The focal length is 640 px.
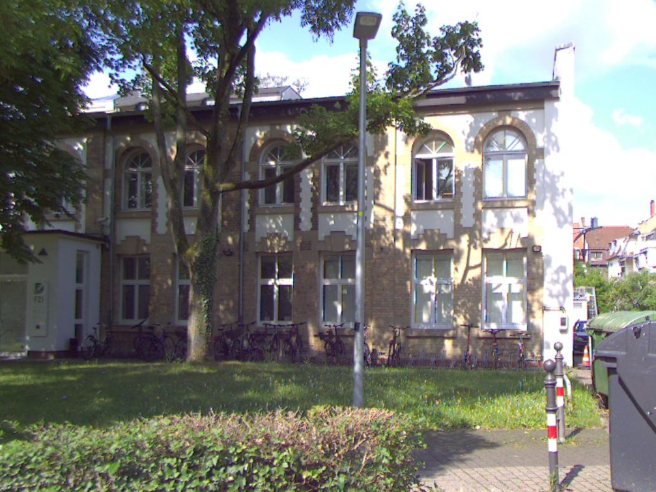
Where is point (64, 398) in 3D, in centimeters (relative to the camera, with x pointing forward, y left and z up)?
(878, 351, -198)

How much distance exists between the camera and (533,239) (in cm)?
1832

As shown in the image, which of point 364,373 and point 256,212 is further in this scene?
point 256,212

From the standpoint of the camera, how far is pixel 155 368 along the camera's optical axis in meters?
12.2

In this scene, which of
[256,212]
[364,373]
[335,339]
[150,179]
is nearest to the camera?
[364,373]

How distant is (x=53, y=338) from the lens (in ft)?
67.2

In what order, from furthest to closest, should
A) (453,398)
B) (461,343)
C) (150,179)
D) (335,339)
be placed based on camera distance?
(150,179)
(461,343)
(335,339)
(453,398)

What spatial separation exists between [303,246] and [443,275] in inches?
178

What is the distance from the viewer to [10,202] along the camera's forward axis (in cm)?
1451

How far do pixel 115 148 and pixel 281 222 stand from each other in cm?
646

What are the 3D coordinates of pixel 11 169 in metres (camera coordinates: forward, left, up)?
(14.61, 6.79, 1.56)

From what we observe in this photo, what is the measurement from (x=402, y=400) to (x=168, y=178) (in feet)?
51.8

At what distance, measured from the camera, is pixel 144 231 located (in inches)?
872

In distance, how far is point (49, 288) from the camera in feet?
67.5

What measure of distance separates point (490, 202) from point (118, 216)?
40.9 feet

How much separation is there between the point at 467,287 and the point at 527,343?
9.47 feet

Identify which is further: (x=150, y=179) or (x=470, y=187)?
(x=150, y=179)

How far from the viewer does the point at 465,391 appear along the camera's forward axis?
956 centimetres

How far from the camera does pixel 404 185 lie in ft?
64.2

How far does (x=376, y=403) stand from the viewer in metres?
8.11

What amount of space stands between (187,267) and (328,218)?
518cm

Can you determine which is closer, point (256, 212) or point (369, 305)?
point (369, 305)

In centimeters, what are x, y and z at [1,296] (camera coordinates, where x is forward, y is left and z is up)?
(2145, 1041, -159)
